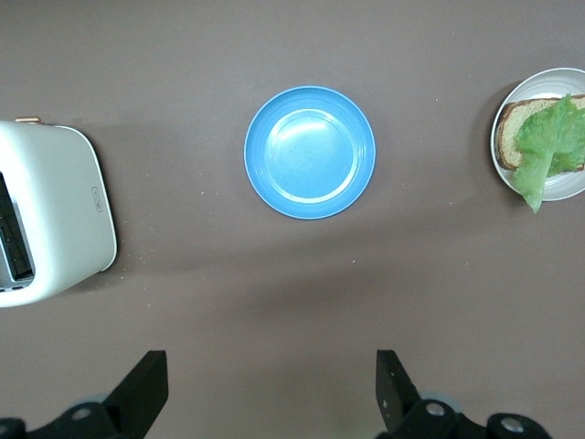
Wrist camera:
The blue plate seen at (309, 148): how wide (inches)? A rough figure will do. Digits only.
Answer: 8
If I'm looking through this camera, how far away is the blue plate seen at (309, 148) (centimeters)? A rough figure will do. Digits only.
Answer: 55
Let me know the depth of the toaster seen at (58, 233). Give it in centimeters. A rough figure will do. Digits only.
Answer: 43
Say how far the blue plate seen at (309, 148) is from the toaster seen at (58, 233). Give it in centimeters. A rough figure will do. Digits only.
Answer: 36
